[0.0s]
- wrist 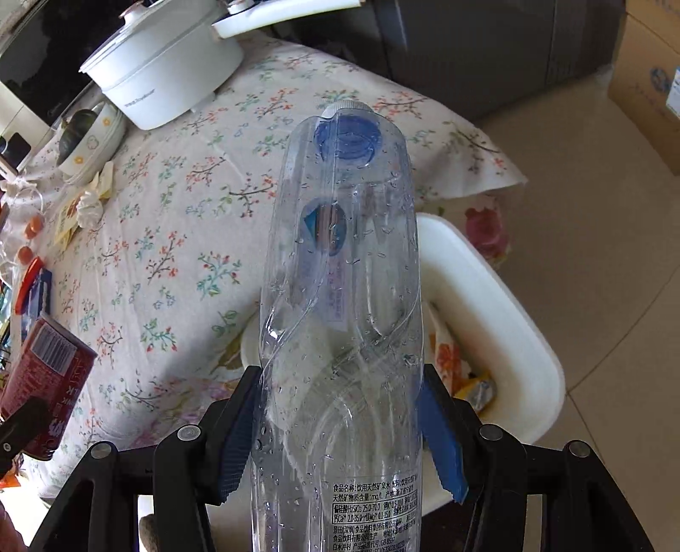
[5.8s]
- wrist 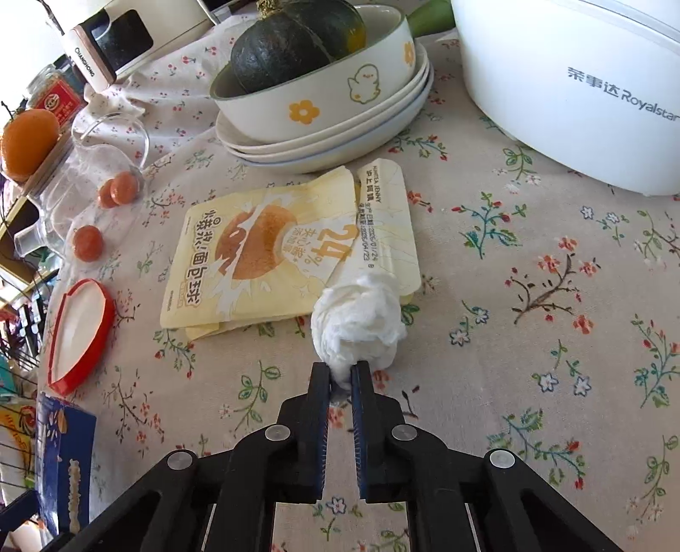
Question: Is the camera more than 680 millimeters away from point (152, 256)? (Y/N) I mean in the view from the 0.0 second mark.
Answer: N.

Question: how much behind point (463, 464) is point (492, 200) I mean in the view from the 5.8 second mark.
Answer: 89 millimeters.

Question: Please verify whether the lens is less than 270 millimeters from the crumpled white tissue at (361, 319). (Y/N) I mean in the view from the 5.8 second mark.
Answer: Y.

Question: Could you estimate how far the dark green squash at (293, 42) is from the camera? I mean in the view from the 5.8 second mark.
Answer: 143 millimeters.

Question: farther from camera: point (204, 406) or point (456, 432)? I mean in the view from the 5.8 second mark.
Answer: Point (204, 406).

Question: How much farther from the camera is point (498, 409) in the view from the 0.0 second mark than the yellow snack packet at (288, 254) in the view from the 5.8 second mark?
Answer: 148 millimeters.

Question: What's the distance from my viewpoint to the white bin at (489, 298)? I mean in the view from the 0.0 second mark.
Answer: 240 millimeters.

